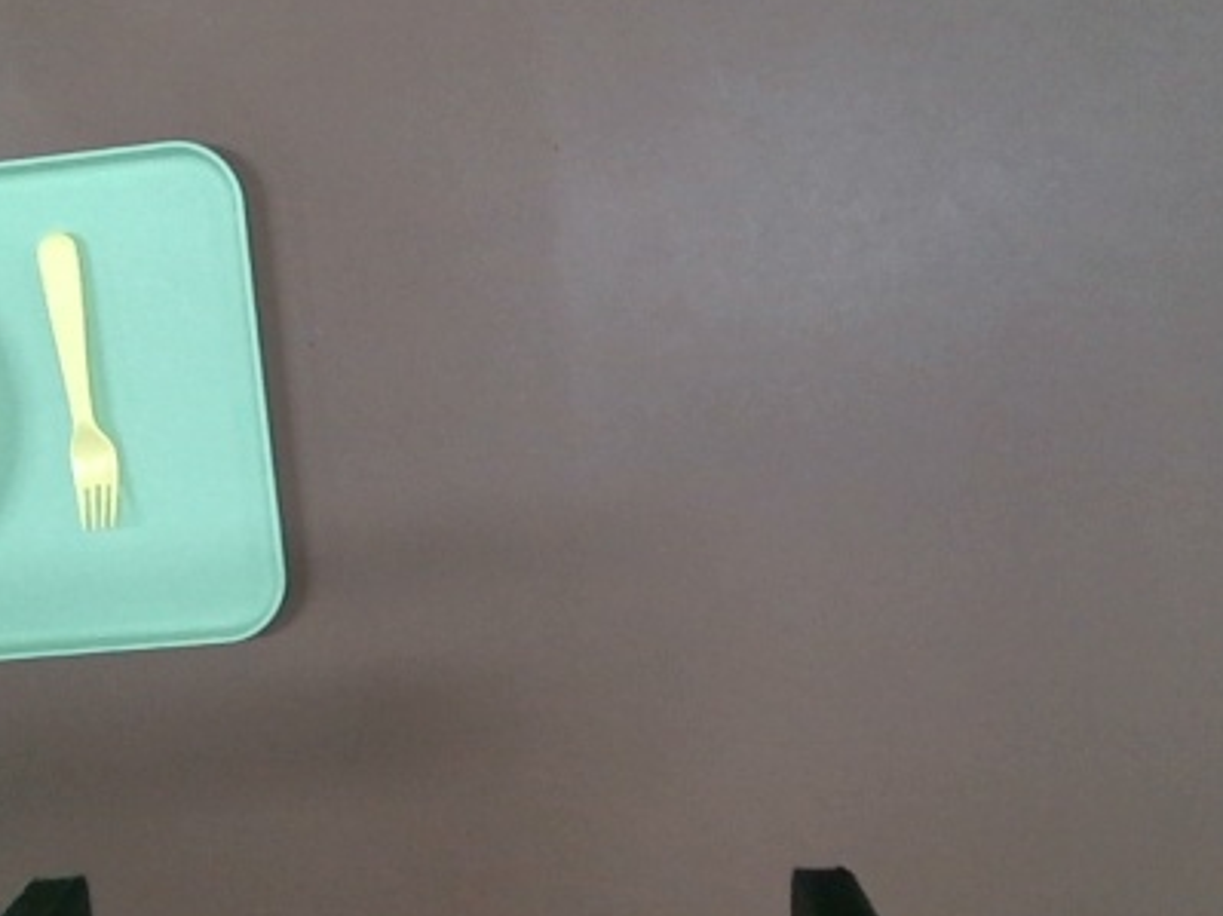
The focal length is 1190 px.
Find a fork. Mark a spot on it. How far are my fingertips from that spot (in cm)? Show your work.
Where the fingertips would meet: at (444, 889), depth ≈ 16.4 cm
Fork: at (96, 461), depth ≈ 63.5 cm
Ahead = object depth - fingertip depth = 63.5 - 16.4 = 47.1 cm
Right of the fingertips ≈ -21.8 cm
Down from the fingertips ≈ -5.8 cm
Total distance = √(ahead² + right² + down²) = √(47.1² + (-21.8)² + (-5.8)²) = 52.2 cm
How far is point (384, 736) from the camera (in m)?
0.642
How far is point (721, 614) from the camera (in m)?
0.623
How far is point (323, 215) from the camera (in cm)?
61.9
